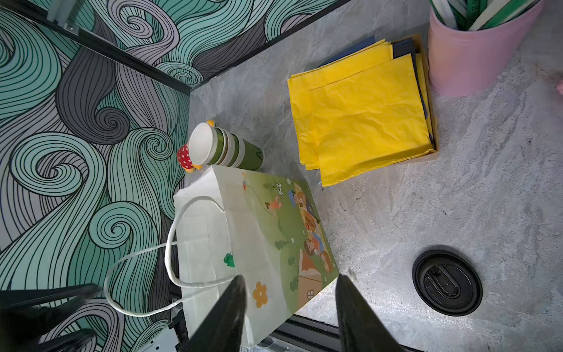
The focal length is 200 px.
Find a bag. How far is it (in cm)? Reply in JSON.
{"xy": [264, 242], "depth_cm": 28.0}
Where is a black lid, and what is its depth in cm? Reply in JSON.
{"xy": [446, 280], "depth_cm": 31.2}
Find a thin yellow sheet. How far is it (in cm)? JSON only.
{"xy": [376, 54], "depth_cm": 37.1}
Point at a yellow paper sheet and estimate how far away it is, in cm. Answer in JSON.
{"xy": [368, 113], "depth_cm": 39.3}
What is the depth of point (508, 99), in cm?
31.9
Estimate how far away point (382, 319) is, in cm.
37.3
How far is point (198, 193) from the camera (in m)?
0.327
